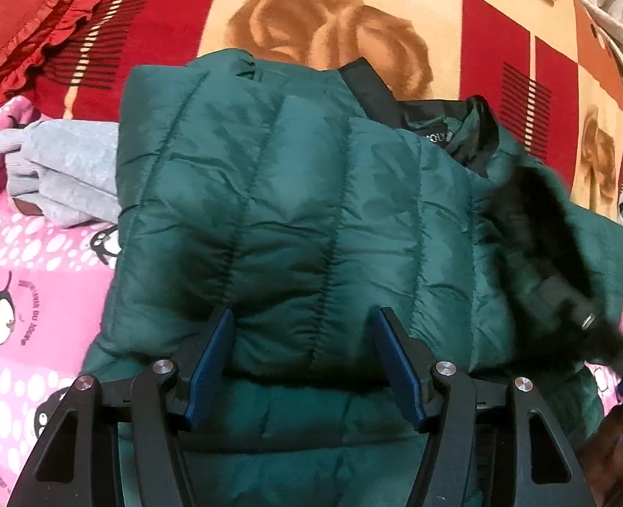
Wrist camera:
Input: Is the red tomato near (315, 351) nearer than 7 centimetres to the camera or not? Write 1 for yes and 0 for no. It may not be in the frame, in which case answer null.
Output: null
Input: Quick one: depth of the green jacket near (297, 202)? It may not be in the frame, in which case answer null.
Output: 14 centimetres
